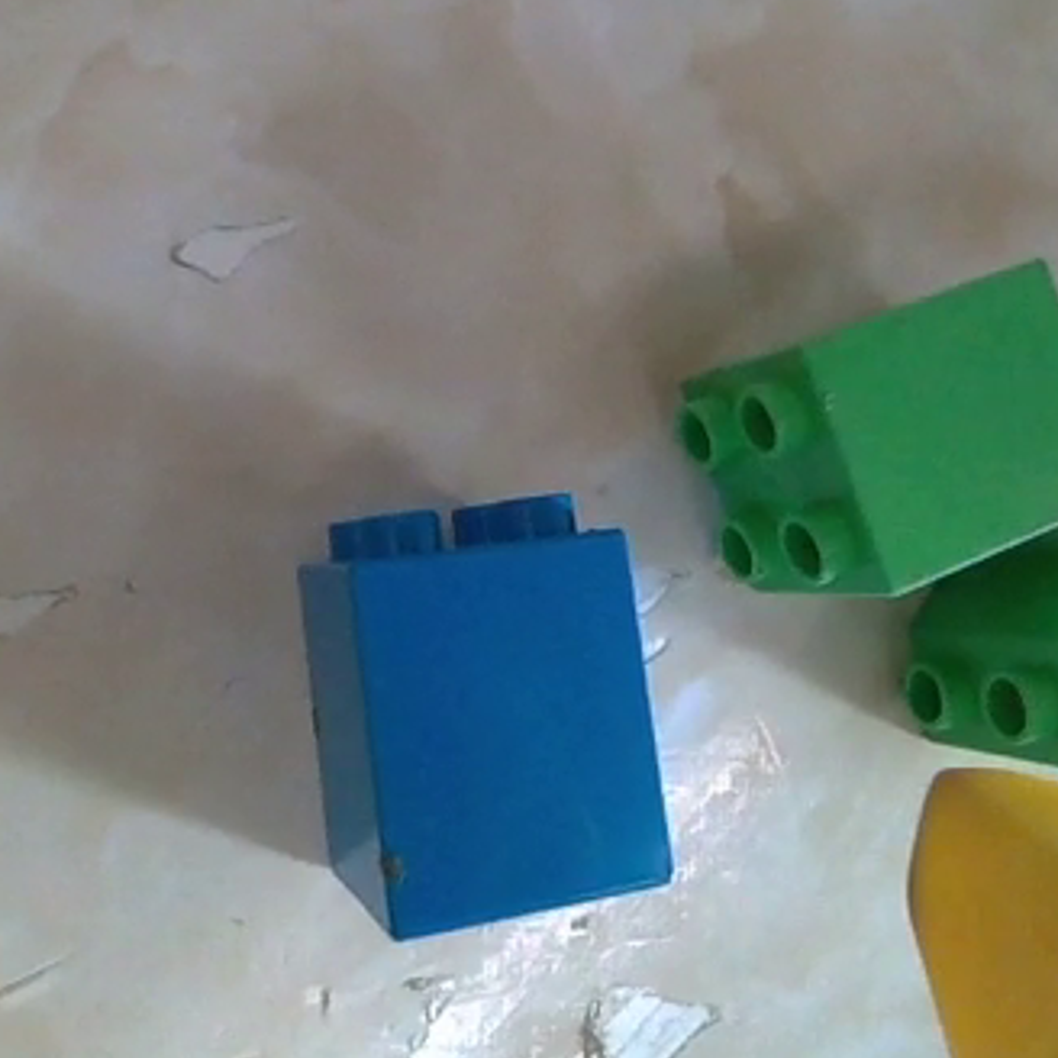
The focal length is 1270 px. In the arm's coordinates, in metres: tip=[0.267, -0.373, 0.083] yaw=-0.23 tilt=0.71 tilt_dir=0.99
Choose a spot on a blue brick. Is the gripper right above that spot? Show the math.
Blue brick: pixel (488, 711)
Going straight down, the gripper lands at: (251, 744)
Error right in the image ≈ 0.019 m
Error up in the image ≈ 0.007 m
Image right, in the arm's axes = (cos(yaw), sin(yaw)) = (cos(-0.23), sin(-0.23)) = (0.974, -0.228)
Image up, in the arm's axes = (-sin(yaw), cos(yaw)) = (0.228, 0.974)
Move = error right × image right + error up × image up = 0.019 × (0.974, -0.228) + 0.007 × (0.228, 0.974) = (0.020, 0.002) m
Goal = tip + move = (0.267, -0.373) + (0.020, 0.002) = (0.287, -0.371) m
Distance to move = √(0.020² + 0.002²) = 0.02010 m
Lined up (within 0.02 m)? 0.02010 ≥ 0.02, so no
